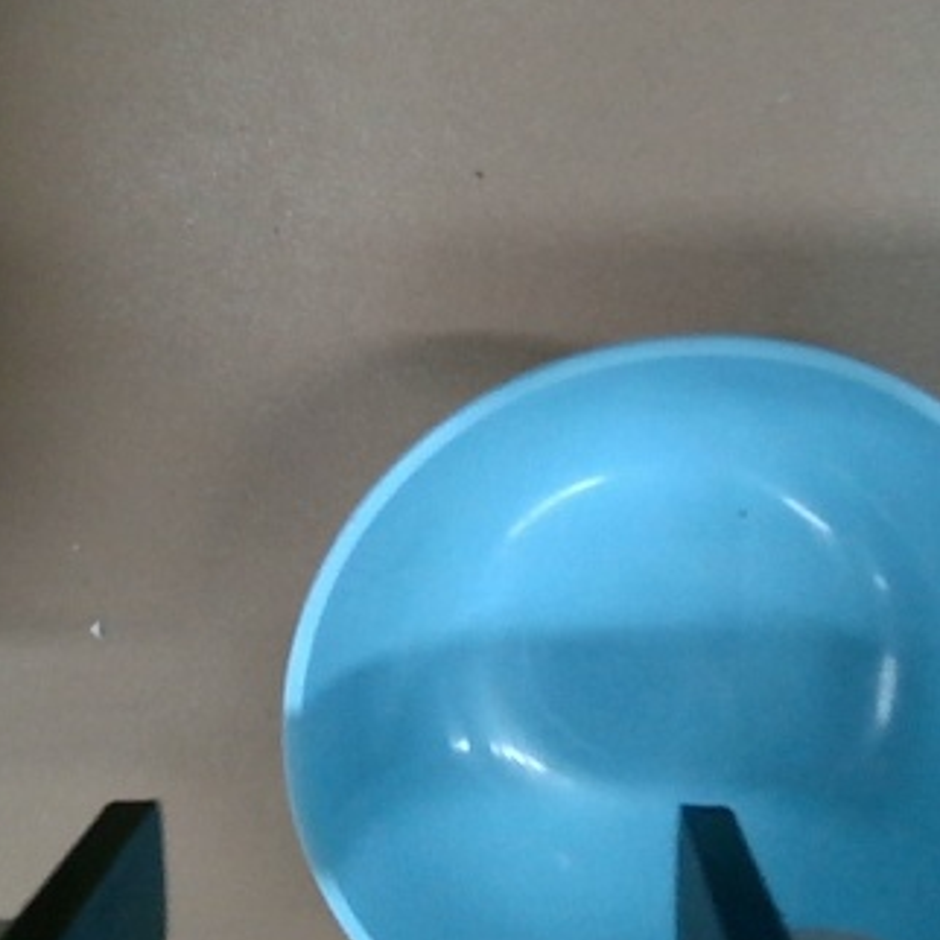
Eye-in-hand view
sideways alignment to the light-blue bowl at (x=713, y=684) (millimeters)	right 55
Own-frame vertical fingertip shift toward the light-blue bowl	up
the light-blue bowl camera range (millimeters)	224
